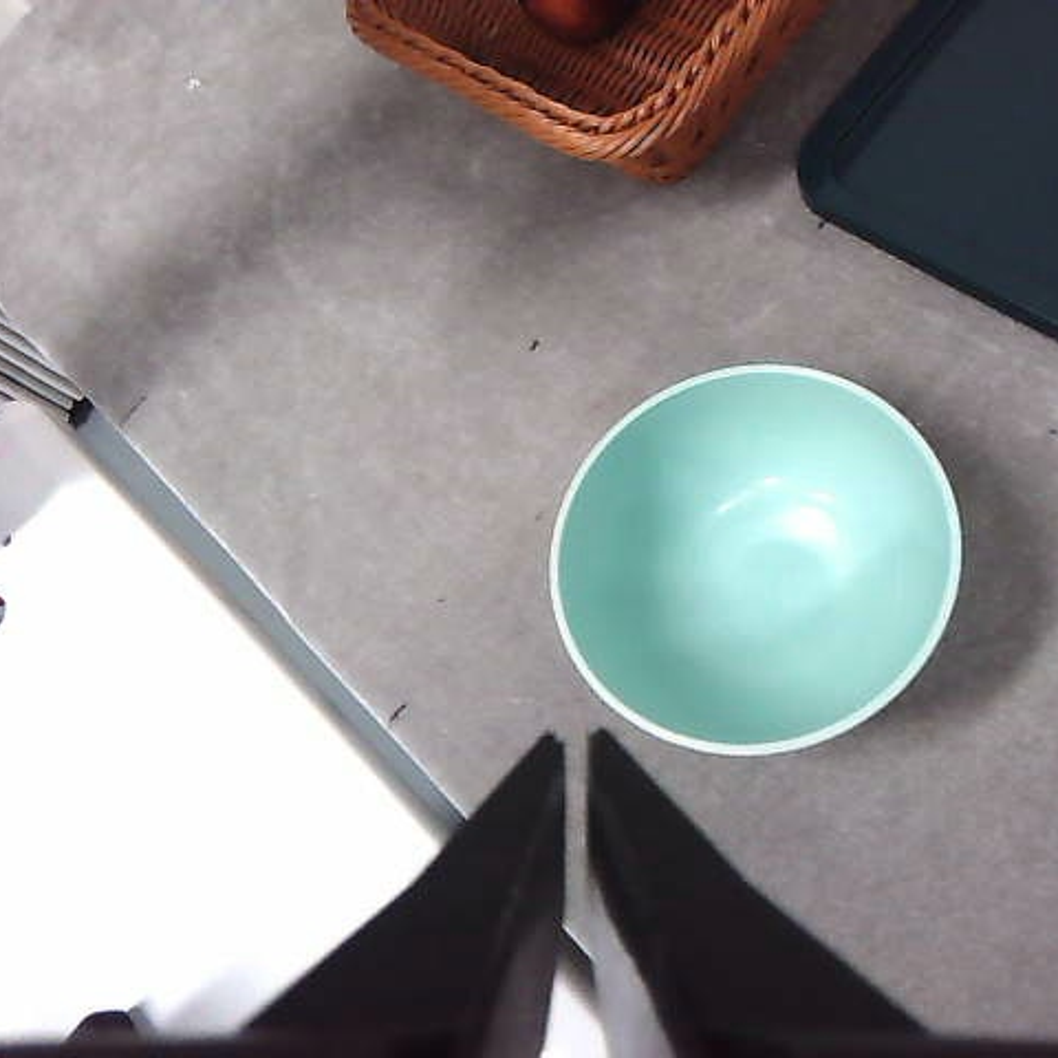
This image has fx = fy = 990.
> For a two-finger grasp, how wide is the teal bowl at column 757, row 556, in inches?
4.6 inches
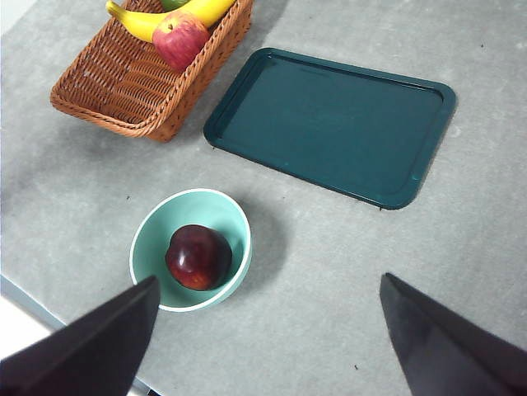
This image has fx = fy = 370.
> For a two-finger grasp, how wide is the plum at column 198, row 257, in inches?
2.4 inches
